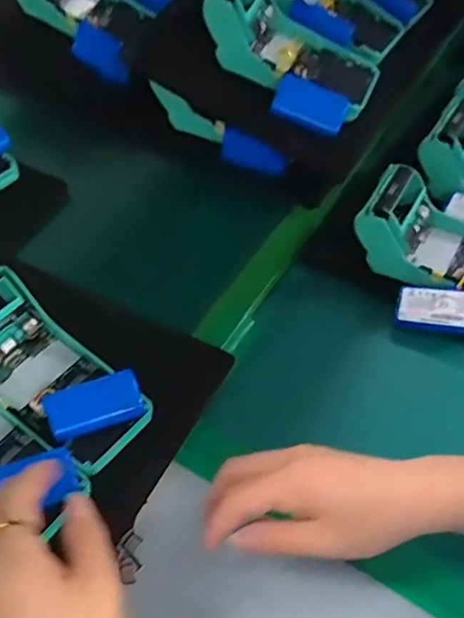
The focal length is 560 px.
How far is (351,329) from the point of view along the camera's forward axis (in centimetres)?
51.8

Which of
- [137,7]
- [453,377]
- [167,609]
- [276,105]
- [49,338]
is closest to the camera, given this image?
[167,609]

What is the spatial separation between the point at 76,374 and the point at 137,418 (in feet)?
0.226

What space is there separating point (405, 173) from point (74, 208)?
0.321 metres

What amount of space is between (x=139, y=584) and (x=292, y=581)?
107 millimetres

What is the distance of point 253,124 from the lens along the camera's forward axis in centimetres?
58.0

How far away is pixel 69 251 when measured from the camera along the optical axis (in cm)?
60.2

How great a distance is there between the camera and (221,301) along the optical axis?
1.714ft

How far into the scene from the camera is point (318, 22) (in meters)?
0.629

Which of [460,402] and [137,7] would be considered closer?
[460,402]

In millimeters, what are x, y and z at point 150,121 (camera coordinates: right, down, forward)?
(-93, -201, 672)

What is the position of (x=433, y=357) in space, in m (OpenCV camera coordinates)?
(0.175, 0.046, 0.498)

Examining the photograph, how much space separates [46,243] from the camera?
0.596m

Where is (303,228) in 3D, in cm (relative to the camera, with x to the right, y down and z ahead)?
(6.6, -7.1, 55.5)

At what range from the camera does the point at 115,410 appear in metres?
0.390

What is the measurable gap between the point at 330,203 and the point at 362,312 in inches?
4.33

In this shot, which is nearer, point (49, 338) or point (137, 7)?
point (49, 338)

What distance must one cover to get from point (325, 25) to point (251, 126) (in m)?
0.139

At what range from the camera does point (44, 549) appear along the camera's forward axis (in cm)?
24.9

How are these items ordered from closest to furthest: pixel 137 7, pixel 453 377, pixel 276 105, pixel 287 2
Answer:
pixel 453 377, pixel 276 105, pixel 287 2, pixel 137 7

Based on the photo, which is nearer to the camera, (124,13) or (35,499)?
(35,499)

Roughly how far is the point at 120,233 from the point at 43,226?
78 millimetres

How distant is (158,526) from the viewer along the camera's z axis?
0.383 m
